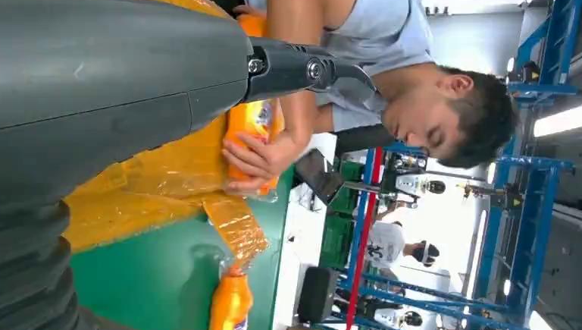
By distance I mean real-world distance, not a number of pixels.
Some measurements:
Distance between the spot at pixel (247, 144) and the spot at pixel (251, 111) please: 2.3 inches
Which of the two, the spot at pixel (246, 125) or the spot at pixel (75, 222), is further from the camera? The spot at pixel (246, 125)
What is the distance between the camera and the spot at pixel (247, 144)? 20.5 inches
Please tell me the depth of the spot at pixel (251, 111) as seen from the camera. 21.2 inches
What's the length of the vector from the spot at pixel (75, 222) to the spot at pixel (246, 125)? 11.1 inches
